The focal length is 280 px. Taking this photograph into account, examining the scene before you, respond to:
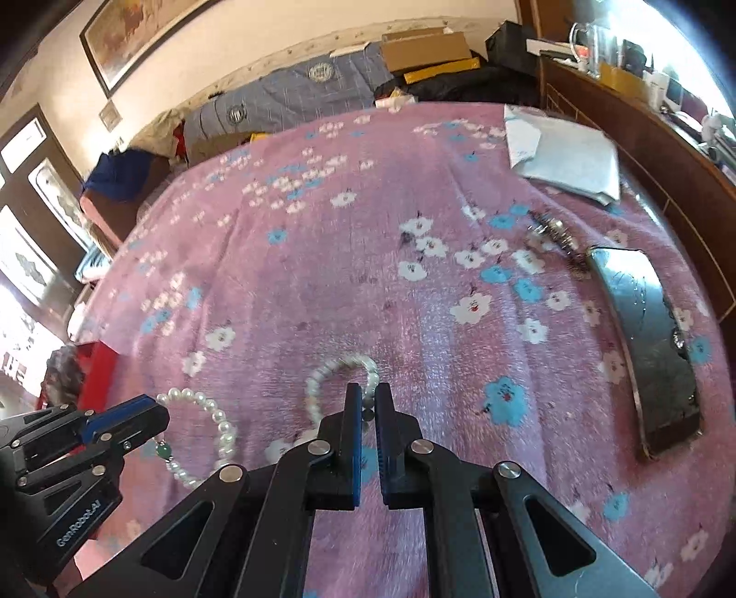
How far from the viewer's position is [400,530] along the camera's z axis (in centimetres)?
11.4

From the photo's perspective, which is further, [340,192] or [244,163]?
[244,163]

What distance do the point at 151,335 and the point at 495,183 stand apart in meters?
0.389

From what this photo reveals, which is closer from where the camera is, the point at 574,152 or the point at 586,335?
the point at 586,335

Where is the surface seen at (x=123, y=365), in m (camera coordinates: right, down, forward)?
(-0.273, 0.054, 0.230)

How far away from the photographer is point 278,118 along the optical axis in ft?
3.942

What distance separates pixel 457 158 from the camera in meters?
0.271

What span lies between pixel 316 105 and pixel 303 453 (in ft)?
5.107

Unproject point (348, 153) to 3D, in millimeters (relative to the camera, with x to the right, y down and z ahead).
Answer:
(-20, -219, 333)

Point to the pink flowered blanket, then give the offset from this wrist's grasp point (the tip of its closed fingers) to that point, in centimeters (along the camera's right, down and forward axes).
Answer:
(369,285), offset (0.3, -5.9, 7.3)

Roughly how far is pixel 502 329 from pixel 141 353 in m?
0.329

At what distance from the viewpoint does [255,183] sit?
0.356 metres

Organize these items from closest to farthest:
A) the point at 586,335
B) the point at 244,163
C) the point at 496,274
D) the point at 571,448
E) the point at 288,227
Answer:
the point at 571,448
the point at 586,335
the point at 496,274
the point at 288,227
the point at 244,163

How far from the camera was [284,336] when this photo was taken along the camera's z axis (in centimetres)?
19.6

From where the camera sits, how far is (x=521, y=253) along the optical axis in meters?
0.185

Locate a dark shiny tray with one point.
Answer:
(654, 339)

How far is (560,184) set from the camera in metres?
0.209

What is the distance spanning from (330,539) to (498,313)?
167 mm

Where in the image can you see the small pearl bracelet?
(337, 365)

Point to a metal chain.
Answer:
(554,234)

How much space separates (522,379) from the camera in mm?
140
